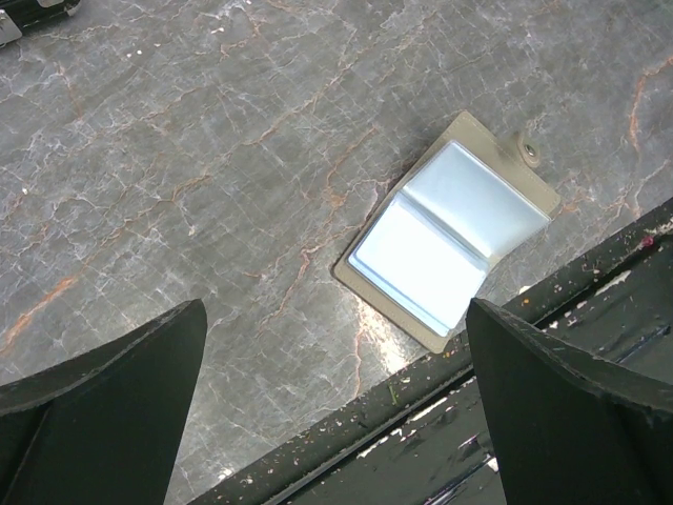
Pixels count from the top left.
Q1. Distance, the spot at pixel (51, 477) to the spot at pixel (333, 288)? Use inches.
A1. 10.6in

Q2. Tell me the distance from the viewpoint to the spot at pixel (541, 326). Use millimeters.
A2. 375mm

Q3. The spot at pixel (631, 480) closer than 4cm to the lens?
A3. No

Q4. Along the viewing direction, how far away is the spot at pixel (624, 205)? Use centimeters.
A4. 40.7cm

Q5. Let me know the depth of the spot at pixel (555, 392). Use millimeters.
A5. 89mm

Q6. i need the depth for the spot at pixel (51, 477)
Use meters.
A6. 0.069m

